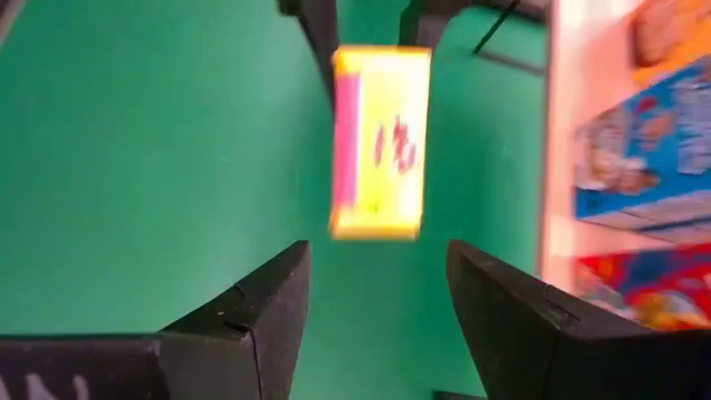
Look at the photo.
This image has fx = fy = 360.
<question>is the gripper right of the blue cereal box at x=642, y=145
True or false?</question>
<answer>False.</answer>
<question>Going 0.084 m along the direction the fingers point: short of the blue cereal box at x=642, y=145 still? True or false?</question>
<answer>True.</answer>
